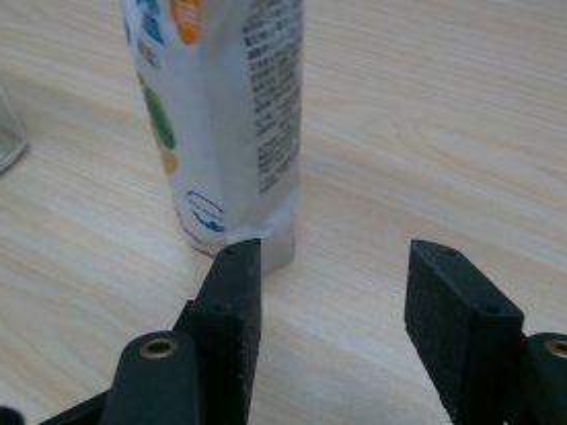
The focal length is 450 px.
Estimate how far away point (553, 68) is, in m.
0.31
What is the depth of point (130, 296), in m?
0.18
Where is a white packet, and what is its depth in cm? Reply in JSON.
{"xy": [214, 48], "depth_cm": 10.2}
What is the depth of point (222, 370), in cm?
7.3
